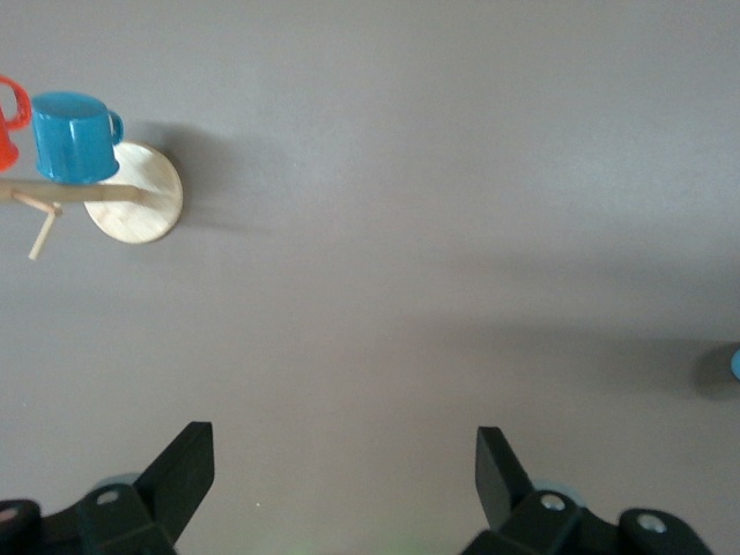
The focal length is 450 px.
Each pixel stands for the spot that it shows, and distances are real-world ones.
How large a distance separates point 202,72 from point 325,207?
228 mm

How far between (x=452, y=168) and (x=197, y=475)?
50.6 cm

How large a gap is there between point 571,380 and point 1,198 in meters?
0.674

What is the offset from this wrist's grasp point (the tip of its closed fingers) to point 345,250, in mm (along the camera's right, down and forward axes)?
(-28, -105, 433)

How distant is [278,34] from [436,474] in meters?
0.634

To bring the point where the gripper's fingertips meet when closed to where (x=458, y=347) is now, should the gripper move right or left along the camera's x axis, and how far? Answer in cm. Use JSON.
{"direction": "right", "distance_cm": 12.7}

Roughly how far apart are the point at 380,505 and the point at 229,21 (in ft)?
2.276

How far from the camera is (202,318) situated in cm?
62.2

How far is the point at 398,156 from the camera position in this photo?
1.879ft

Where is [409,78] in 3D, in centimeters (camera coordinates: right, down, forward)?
(4.5, -25.4, 55.4)

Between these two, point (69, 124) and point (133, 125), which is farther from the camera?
point (133, 125)

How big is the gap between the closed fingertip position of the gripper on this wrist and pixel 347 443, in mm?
516

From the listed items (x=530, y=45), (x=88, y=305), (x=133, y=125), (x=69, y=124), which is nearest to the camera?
(x=69, y=124)

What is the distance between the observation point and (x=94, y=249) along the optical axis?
60.9 cm

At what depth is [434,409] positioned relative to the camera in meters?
0.635

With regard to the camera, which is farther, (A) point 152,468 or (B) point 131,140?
(B) point 131,140

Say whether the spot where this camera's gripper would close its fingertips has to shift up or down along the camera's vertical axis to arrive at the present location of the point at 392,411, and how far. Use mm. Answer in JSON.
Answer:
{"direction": "down", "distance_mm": 121}

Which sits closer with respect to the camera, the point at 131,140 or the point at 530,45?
the point at 530,45

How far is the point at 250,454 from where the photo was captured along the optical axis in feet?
2.161

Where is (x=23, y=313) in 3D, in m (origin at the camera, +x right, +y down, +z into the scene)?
(-0.496, 0.045, 0.629)

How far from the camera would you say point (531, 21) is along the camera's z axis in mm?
536

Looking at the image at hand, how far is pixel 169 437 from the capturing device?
658mm

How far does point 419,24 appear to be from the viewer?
21.31 inches

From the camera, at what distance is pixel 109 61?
56.3cm

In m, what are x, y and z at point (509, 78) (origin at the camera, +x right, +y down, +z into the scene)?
(0.167, -0.252, 0.550)

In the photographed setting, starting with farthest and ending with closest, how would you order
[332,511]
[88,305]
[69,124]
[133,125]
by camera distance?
[332,511] → [88,305] → [133,125] → [69,124]

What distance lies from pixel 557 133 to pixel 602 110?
0.198 ft
